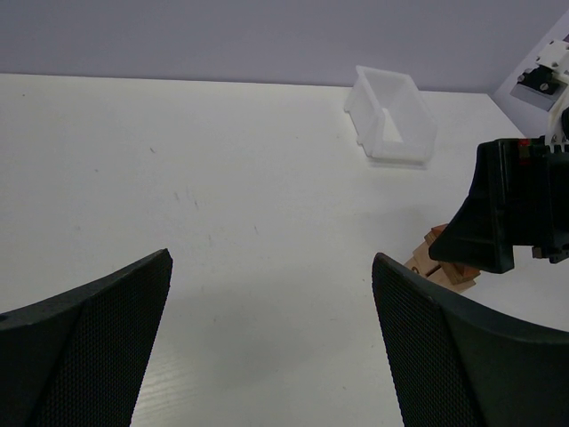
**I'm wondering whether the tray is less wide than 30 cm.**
yes

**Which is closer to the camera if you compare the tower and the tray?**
tower

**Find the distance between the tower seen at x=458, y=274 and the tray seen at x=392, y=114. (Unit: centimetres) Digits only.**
44.4

